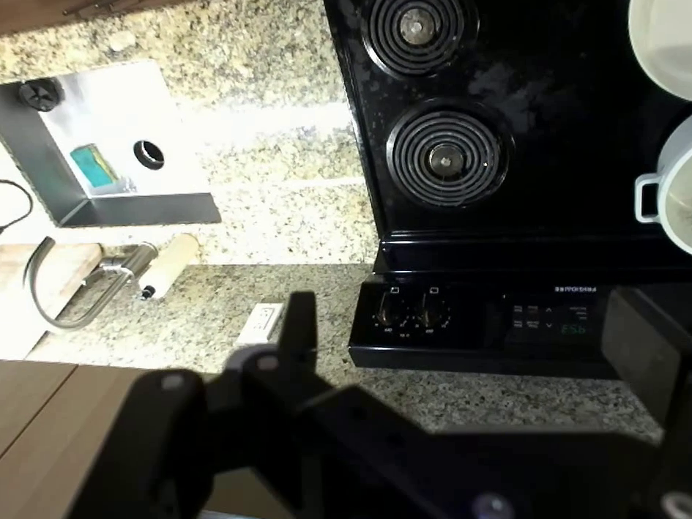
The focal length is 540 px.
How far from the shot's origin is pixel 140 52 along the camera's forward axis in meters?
1.056

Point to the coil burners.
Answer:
(445, 157)

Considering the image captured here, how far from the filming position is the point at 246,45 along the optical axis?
0.989m

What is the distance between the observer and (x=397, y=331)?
91.8cm

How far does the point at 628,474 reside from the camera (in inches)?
3.35

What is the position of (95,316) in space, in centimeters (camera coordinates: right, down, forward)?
(-56.2, 12.9, 122.8)

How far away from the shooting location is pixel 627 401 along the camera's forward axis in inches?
32.82

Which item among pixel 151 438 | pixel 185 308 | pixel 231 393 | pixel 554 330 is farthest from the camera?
pixel 185 308

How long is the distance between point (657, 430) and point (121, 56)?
1.154 m

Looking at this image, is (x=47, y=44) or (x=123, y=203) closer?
(x=47, y=44)

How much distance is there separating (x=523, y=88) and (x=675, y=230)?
1.079 ft

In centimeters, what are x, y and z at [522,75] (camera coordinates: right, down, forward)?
(28.6, -29.9, 86.2)

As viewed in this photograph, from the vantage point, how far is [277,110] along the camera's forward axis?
1053 mm

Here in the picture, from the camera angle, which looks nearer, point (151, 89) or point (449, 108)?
point (449, 108)

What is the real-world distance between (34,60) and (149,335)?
24.39 inches

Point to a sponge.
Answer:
(91, 165)

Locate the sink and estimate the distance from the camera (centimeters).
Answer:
(140, 211), 143.2 centimeters

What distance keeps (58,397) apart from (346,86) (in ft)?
2.098

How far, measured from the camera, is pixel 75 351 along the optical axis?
3.954 ft

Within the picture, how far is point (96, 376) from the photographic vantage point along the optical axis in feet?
2.253
